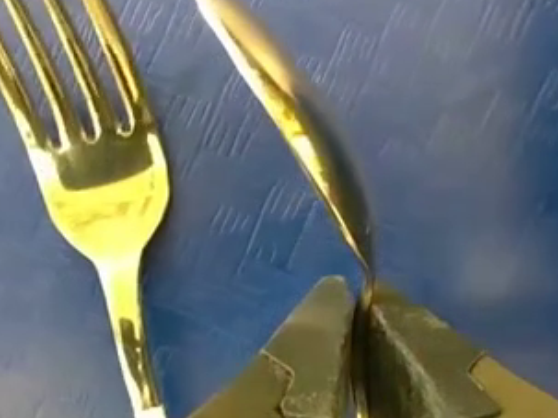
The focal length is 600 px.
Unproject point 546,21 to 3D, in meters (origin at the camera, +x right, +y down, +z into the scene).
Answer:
(0.055, -0.039, 0.120)

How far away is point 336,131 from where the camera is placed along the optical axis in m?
0.122

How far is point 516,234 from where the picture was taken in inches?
4.74

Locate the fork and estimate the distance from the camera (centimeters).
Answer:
(83, 139), 12.5 centimeters

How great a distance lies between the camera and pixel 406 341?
0.078m

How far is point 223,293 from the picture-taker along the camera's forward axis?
126mm

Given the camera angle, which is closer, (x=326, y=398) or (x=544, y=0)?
(x=326, y=398)

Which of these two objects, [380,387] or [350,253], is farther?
[350,253]

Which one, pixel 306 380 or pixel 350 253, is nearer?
pixel 306 380

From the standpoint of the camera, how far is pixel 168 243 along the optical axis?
0.127 m

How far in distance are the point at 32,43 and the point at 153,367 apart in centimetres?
7.2

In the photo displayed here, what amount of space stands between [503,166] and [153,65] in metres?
0.075

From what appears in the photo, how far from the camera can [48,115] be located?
12.5 centimetres

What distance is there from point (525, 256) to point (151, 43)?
8.9cm

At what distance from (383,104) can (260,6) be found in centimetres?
3.3

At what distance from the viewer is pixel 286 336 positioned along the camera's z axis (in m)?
0.081

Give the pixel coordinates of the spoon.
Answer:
[280, 104]

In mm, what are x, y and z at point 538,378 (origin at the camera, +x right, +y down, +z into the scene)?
(53, 35, 121)

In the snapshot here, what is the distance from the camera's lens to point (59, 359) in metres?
0.130
